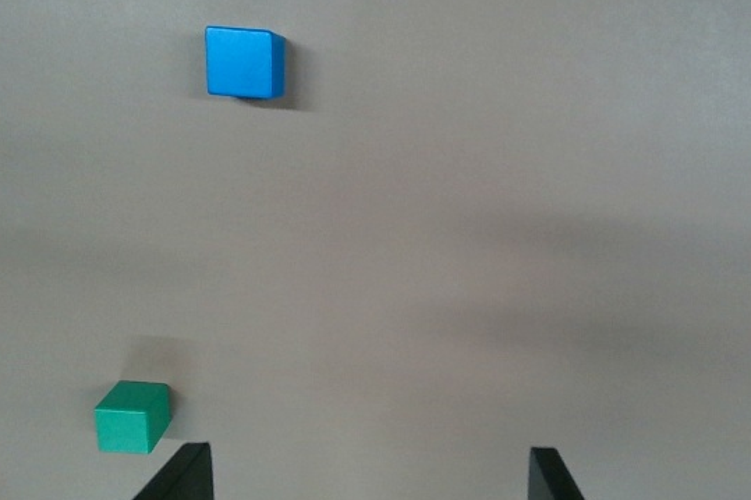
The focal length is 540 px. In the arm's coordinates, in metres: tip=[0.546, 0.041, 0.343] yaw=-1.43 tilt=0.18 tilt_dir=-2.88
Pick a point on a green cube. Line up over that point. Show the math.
Green cube: pixel (134, 411)
Going straight down, the gripper lands at: (386, 219)
Offset right in the picture ≈ -0.241 m
Offset up in the picture ≈ -0.171 m
Picture right, in the arm's axes = (cos(yaw), sin(yaw)) = (cos(-1.43), sin(-1.43)) = (0.140, -0.990)
Picture up, in the arm's axes = (-sin(yaw), cos(yaw)) = (0.990, 0.140)
Move = offset right × picture right + offset up × picture up = -0.241 × (0.140, -0.990) + (-0.171) × (0.990, 0.140) = (-0.203, 0.215) m
Target = tip + move = (0.546, 0.041) + (-0.203, 0.215) = (0.343, 0.256) m
Distance to move = √((-0.203)² + 0.215²) = 0.296 m
Lined up already (within 0.02 m)? 0.296 ≥ 0.02, so no
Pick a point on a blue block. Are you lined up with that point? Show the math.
Blue block: pixel (245, 59)
Going straight down, the gripper lands at: (386, 219)
Offset right in the picture ≈ -0.101 m
Offset up in the picture ≈ 0.137 m
Picture right, in the arm's axes = (cos(yaw), sin(yaw)) = (cos(-1.43), sin(-1.43)) = (0.140, -0.990)
Picture up, in the arm's axes = (-sin(yaw), cos(yaw)) = (0.990, 0.140)
Move = offset right × picture right + offset up × picture up = -0.101 × (0.140, -0.990) + 0.137 × (0.990, 0.140) = (0.121, 0.119) m
Target = tip + move = (0.546, 0.041) + (0.121, 0.119) = (0.667, 0.160) m
Distance to move = √(0.121² + 0.119²) = 0.170 m
Lined up (within 0.02 m)? 0.170 ≥ 0.02, so no
